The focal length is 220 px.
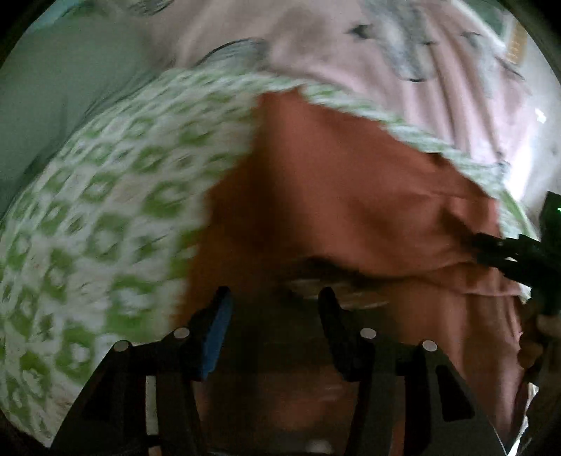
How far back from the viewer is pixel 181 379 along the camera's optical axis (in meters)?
0.053

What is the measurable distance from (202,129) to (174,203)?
10.3 centimetres

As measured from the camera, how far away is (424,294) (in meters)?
0.161

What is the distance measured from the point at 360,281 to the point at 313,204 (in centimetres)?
6.9

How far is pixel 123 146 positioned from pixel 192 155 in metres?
0.094

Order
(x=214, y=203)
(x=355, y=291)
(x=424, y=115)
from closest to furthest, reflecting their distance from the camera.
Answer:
(x=355, y=291) < (x=214, y=203) < (x=424, y=115)

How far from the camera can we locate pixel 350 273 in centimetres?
15.7

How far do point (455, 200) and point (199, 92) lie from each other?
0.425m

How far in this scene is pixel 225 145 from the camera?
0.210 metres

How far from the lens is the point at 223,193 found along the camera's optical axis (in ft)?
0.572

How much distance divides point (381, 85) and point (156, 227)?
1.446 ft

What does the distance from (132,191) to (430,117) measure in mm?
551

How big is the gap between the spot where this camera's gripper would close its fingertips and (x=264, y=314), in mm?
17

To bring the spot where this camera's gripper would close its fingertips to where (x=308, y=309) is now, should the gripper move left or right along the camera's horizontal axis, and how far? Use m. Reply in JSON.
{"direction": "right", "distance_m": 0.022}

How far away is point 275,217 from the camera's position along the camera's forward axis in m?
0.156

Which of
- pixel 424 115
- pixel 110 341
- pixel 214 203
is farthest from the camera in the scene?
pixel 424 115

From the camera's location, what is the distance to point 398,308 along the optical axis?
0.149 metres

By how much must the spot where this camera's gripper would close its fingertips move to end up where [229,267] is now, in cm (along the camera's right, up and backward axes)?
(-3.1, 1.3, -1.3)

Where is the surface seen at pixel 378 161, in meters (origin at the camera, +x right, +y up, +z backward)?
(0.127, 0.093, -0.237)

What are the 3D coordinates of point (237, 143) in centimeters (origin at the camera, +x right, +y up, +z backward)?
(-4.2, 9.9, -21.4)

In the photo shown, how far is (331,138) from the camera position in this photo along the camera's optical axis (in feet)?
0.730

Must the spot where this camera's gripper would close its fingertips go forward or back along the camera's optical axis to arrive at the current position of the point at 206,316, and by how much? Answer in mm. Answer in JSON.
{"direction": "back", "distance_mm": 44}

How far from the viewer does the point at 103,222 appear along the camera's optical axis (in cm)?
13.9

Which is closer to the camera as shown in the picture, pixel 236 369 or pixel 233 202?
pixel 236 369

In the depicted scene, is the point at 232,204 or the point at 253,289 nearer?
the point at 253,289

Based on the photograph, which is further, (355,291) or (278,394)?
(355,291)

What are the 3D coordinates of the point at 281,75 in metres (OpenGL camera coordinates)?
(0.009, 0.286, -0.311)
